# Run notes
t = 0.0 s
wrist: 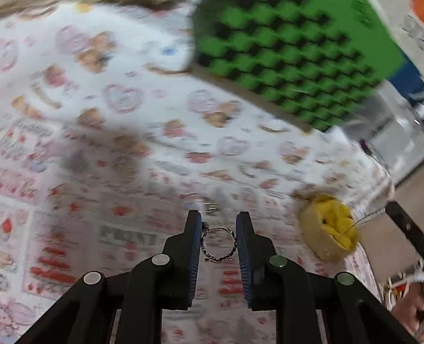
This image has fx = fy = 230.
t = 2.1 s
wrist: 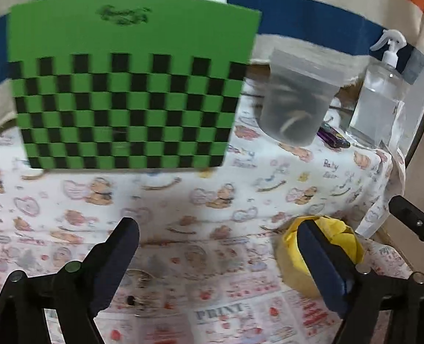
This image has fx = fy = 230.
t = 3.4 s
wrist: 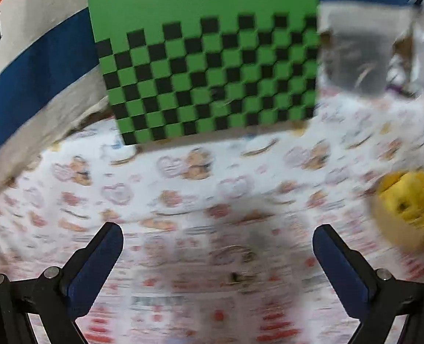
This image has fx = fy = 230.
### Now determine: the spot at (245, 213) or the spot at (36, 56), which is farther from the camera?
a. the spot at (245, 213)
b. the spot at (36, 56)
a

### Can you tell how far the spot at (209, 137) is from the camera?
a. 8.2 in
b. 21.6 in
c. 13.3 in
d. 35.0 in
a

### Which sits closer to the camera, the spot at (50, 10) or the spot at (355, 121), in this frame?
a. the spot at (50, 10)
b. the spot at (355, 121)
a

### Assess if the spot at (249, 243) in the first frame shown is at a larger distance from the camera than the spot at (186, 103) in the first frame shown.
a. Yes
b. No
b

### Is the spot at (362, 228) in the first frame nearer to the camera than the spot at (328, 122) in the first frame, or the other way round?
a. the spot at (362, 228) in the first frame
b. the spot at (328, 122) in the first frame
b

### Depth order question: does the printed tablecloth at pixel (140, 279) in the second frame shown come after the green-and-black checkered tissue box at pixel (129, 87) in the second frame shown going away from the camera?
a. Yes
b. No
a

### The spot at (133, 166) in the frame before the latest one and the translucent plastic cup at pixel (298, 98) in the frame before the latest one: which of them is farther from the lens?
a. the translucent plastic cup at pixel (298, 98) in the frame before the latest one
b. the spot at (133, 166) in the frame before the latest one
a

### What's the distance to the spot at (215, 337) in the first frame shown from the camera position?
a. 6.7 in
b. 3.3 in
a

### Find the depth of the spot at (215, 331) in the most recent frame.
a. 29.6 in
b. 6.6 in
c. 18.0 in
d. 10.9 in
b

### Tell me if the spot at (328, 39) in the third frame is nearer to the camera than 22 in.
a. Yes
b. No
a

